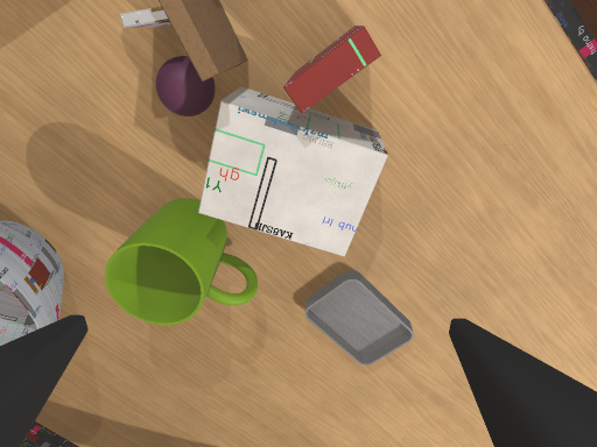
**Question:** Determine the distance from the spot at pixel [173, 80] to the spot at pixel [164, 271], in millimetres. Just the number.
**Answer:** 176

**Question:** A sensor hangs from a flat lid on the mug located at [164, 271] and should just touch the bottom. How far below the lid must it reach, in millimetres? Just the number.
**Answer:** 85

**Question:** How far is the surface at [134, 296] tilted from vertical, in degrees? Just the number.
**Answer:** 0

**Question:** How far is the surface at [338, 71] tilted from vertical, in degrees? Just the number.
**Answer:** 90

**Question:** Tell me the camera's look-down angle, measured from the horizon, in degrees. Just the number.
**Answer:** 63

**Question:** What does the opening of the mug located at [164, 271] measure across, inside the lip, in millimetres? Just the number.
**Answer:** 72

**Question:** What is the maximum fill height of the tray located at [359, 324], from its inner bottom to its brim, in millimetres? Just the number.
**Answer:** 13

